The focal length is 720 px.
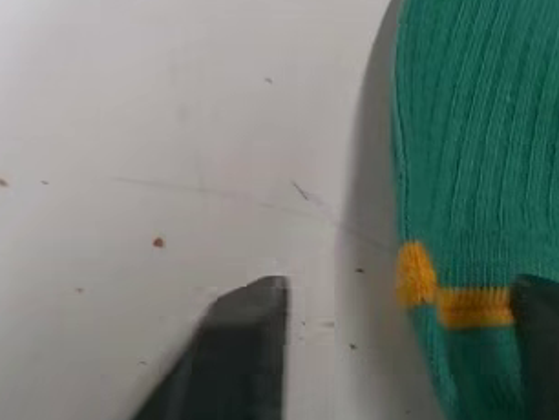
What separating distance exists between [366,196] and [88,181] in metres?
0.043

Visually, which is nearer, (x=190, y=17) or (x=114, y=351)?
(x=114, y=351)

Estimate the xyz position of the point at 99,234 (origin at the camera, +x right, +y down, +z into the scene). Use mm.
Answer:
(-26, 4, 107)

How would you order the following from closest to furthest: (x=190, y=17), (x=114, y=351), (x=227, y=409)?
(x=227, y=409) → (x=114, y=351) → (x=190, y=17)

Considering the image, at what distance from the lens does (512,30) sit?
0.120m

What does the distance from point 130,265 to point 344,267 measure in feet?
0.105

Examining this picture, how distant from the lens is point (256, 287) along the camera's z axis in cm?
9.9

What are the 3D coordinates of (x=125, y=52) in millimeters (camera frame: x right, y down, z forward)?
(-25, -25, 119)

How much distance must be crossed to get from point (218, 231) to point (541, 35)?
6.4 cm

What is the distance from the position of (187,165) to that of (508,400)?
5.9 cm

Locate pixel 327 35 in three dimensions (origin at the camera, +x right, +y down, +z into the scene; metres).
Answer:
(0.009, -0.031, 0.127)

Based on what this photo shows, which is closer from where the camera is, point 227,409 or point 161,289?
point 227,409

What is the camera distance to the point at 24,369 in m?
0.098

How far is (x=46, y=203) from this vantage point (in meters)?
0.107

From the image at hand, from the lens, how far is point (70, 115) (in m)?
0.113

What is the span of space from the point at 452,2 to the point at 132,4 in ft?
0.175

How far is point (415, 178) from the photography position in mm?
108

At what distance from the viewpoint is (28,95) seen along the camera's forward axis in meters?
0.113

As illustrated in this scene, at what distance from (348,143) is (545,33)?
3.9cm

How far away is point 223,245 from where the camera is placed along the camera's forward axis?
0.109 metres

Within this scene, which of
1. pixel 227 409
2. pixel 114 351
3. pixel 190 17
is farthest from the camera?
pixel 190 17

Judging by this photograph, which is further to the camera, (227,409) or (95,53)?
(95,53)

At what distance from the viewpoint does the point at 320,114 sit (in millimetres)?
121
